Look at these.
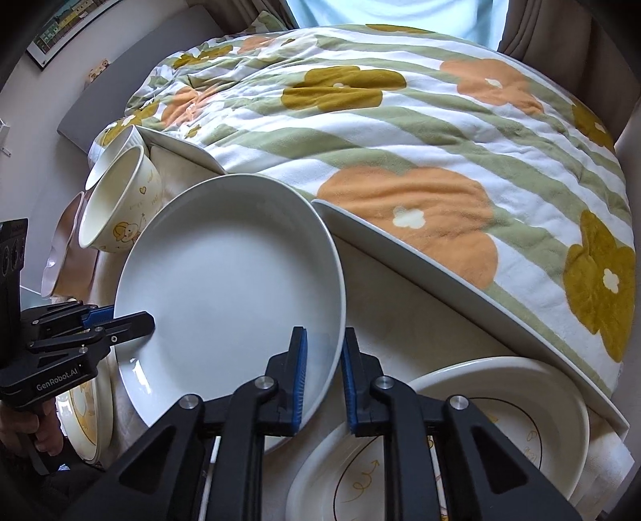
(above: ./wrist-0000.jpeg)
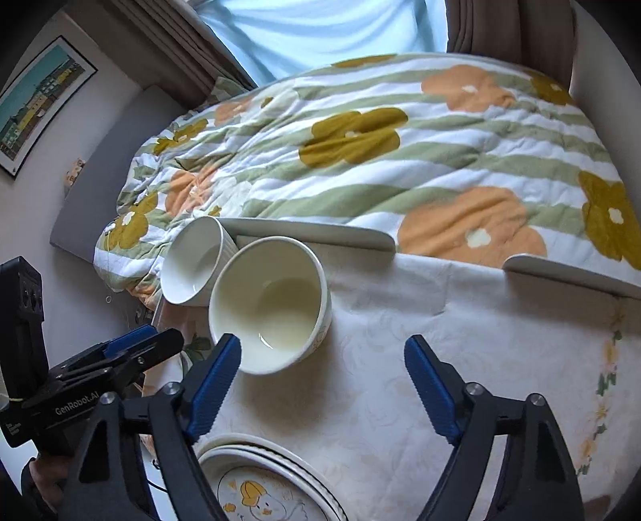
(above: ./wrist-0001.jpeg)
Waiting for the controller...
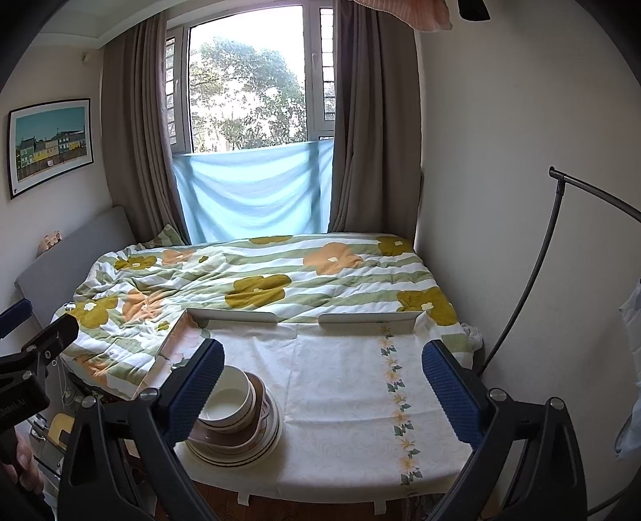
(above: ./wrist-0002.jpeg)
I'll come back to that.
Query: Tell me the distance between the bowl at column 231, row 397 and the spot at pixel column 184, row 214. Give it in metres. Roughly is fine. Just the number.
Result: 1.63
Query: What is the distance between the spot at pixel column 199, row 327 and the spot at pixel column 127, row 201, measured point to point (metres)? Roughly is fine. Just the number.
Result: 1.47
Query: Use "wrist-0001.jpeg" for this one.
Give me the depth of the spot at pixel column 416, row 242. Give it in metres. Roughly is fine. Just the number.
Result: 0.39
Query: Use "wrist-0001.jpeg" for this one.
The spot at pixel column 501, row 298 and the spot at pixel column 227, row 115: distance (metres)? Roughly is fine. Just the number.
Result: 1.13
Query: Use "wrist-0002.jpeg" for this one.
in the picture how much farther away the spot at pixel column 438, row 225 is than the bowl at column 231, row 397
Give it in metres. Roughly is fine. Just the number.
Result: 0.84
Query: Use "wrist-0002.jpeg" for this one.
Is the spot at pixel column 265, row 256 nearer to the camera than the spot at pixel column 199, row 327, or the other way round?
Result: spot at pixel column 199, row 327
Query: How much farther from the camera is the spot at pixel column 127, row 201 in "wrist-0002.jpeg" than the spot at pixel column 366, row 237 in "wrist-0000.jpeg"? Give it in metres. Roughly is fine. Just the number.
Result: 1.20
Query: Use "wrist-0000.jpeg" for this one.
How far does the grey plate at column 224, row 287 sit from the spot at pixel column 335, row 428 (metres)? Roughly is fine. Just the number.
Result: 0.11
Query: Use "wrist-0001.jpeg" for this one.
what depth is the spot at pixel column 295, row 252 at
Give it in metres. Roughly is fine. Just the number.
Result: 0.19
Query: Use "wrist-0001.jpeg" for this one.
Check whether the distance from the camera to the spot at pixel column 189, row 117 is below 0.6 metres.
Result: No.
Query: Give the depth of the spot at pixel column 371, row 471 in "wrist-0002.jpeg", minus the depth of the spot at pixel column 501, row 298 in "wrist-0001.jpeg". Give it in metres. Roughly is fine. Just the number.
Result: 0.12
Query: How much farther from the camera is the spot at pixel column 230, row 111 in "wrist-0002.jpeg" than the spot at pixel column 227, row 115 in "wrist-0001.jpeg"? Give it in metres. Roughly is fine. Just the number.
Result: 0.46
